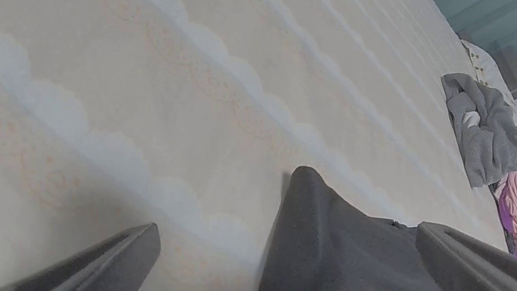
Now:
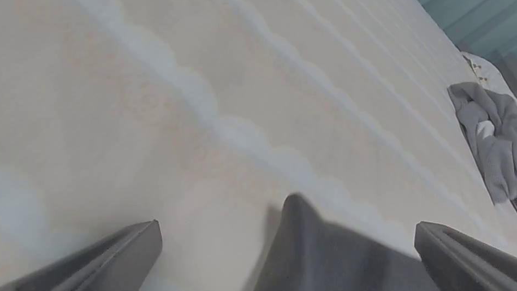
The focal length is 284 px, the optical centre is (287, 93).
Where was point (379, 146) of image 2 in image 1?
[375, 126]
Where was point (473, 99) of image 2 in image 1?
[463, 89]
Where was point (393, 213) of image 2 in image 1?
[382, 182]
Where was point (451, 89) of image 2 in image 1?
[444, 78]
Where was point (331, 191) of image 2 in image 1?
[336, 159]
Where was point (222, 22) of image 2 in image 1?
[258, 18]
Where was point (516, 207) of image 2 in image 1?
[494, 194]
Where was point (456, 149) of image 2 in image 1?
[442, 134]
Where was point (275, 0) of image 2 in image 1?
out of view
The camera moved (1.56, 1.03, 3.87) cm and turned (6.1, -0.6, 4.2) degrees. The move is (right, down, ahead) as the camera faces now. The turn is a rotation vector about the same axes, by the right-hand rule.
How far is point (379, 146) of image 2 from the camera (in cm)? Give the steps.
In image 1: (375, 126)
Lens distortion: small
Without the rotation = (375, 126) rotated by (-6.1, 0.6, -4.2) degrees = (383, 150)
Disparity in x = 383 − 379 = 4 px, too small to triangulate
Estimated depth ≈ 19.5 cm
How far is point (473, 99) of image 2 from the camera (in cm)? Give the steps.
In image 1: (463, 89)
Lens distortion: too large to triangulate
Estimated depth ≈ 45.4 cm
